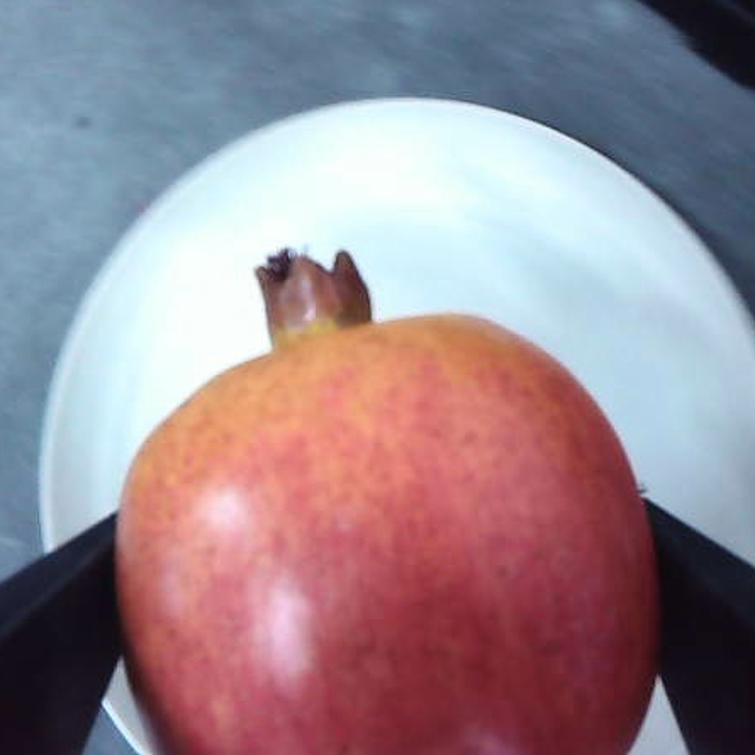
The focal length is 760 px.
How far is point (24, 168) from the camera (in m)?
0.276
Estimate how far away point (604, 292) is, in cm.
21.1
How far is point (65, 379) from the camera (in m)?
0.227
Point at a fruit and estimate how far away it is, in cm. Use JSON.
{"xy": [387, 543], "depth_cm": 8.1}
